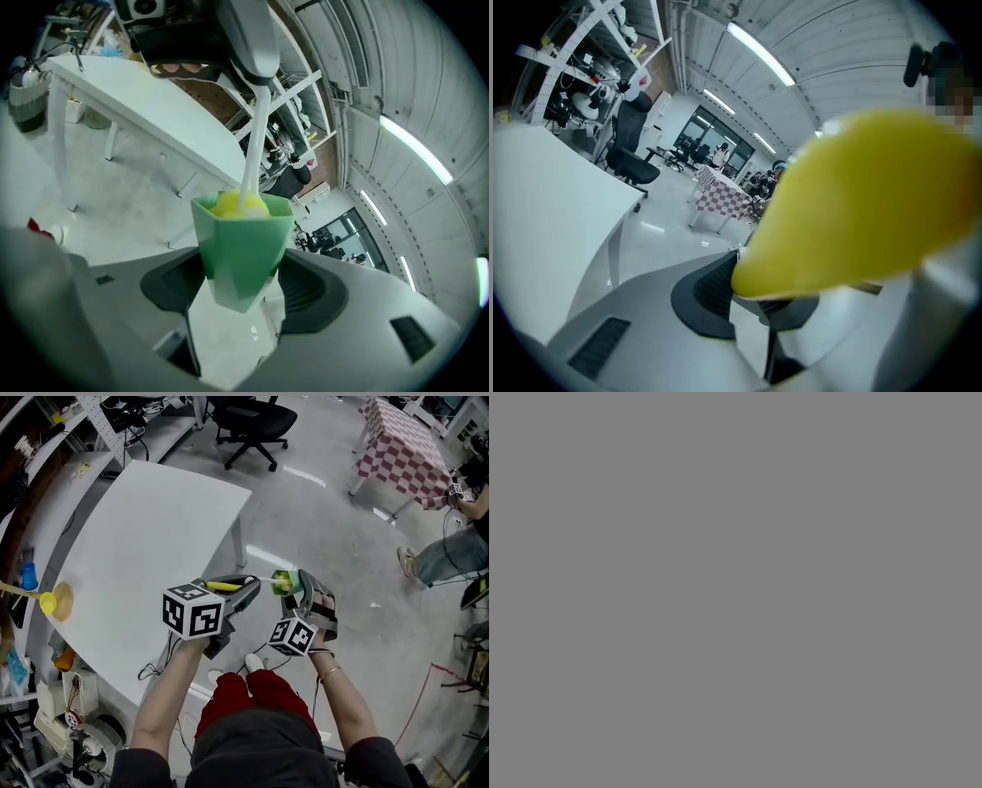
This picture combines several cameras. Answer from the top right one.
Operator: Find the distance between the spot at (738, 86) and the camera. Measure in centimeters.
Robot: 236.0
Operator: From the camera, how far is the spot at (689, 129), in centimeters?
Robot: 406.5
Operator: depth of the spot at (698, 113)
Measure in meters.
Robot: 3.849
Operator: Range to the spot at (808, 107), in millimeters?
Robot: 1886
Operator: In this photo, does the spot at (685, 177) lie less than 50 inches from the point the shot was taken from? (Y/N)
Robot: N
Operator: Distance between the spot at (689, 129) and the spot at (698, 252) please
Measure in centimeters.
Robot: 457.1
